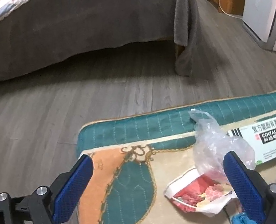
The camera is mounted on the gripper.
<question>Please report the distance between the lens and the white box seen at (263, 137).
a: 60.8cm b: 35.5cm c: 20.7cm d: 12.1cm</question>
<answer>c</answer>
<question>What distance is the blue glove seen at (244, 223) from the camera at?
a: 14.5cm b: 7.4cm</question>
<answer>a</answer>
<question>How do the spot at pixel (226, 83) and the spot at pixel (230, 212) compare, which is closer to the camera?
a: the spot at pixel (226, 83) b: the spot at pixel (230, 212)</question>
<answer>b</answer>
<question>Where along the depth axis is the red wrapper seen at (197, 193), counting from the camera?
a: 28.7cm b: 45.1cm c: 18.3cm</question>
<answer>c</answer>
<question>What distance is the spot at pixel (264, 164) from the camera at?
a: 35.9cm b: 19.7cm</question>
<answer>b</answer>
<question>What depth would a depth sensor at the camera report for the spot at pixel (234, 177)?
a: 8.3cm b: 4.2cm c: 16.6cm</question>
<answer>a</answer>
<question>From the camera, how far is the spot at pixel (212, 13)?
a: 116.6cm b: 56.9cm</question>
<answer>a</answer>
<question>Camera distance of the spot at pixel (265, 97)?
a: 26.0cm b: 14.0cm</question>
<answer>a</answer>
